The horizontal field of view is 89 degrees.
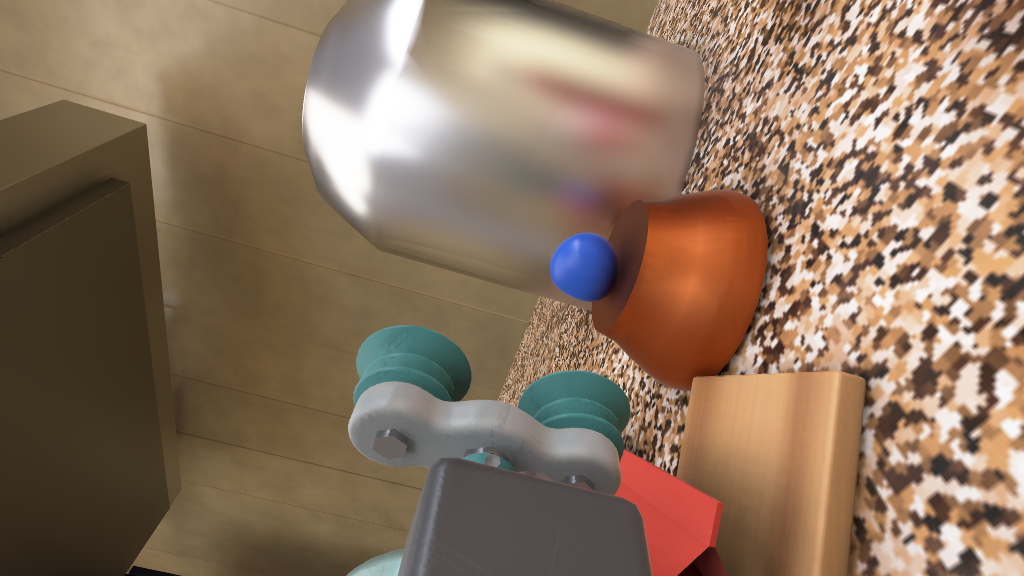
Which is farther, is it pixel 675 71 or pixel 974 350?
pixel 675 71

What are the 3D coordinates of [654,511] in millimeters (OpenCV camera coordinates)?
(56, 88, 207)

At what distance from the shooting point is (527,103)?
37.7 cm

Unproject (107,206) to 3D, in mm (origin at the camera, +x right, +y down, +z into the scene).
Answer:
(-834, -168, 1080)

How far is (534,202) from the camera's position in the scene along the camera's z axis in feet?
1.298

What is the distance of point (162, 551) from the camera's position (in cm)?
255.4

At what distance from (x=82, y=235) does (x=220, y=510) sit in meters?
1.753

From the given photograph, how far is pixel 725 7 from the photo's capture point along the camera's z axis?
1.344 ft

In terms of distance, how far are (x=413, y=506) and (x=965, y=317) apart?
2.331 metres

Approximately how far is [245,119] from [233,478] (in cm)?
156.9

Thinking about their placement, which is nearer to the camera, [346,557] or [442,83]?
[442,83]

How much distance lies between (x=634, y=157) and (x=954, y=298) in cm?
25.4

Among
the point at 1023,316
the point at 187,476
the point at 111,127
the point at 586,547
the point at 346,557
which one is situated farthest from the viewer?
the point at 346,557

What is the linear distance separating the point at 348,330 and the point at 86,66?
0.955 metres

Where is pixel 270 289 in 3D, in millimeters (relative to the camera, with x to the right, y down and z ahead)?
(-755, 5, 1639)

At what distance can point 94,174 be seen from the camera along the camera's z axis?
3.527 ft

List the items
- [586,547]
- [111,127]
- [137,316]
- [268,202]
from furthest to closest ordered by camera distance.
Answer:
[268,202], [137,316], [111,127], [586,547]

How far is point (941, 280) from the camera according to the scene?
0.534 ft

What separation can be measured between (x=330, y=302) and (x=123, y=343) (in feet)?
1.768

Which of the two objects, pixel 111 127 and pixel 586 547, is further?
pixel 111 127

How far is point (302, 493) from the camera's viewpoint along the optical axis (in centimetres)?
222.0

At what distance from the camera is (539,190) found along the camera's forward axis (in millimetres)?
391

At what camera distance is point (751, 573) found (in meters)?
0.191
